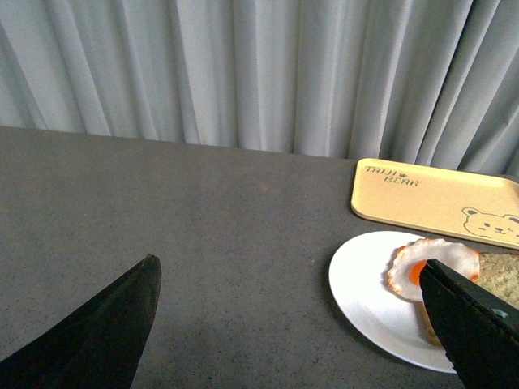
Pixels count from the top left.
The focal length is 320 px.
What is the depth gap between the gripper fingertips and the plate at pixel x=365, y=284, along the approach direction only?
approximately 21.9 centimetres
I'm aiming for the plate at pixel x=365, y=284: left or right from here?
right
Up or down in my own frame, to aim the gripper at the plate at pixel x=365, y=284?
down
